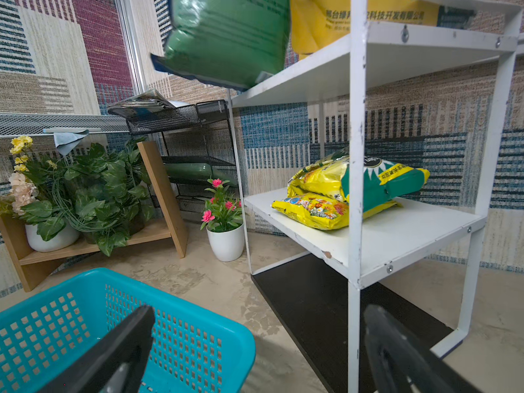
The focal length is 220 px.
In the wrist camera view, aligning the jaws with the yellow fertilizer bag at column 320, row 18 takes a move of 5 cm right and 13 cm up.
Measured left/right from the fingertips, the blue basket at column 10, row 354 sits 33 cm left.
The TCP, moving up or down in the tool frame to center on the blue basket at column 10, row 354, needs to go 22 cm down.
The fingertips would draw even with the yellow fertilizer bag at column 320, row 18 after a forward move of 17 cm.
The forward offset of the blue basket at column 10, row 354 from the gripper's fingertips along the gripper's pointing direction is 11 cm.
